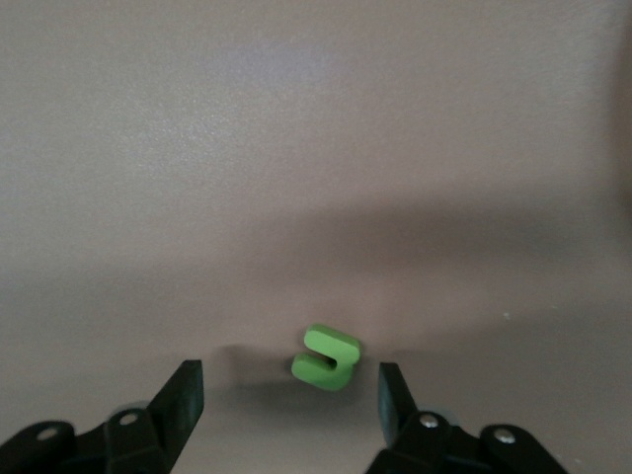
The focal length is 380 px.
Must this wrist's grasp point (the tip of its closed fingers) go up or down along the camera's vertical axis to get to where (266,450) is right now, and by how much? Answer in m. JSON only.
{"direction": "down", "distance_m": 0.038}

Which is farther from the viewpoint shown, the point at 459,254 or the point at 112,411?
the point at 112,411

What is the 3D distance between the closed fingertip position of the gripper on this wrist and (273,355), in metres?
0.013

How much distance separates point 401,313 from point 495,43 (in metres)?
0.110

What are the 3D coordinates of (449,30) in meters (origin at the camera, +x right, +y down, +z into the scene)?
(0.049, -0.078, 0.141)

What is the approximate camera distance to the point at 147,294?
16.8cm

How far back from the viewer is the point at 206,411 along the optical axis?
0.175 meters

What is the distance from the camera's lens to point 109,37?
0.153 meters

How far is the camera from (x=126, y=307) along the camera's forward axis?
0.559ft

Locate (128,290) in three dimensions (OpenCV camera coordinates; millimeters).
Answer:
(-84, 23, 169)

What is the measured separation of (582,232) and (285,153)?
4.75 inches

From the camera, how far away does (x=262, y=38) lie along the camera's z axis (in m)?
0.148

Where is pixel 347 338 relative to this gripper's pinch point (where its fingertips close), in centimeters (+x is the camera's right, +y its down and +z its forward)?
(2.3, -1.8, -0.3)

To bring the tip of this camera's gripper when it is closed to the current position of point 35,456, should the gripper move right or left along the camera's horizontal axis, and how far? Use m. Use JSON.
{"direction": "left", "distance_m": 0.060}

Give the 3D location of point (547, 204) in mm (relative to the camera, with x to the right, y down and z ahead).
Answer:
(89, -13, 148)

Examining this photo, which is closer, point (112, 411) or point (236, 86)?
point (236, 86)

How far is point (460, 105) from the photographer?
0.476 feet

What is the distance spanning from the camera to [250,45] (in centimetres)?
14.8

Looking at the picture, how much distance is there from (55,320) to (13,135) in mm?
84

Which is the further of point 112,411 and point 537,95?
point 112,411

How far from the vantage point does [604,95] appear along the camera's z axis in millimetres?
140

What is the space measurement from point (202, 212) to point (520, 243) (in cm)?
13.0

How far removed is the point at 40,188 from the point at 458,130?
0.582 ft

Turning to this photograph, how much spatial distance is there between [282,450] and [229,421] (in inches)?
1.11

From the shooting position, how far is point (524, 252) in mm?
151
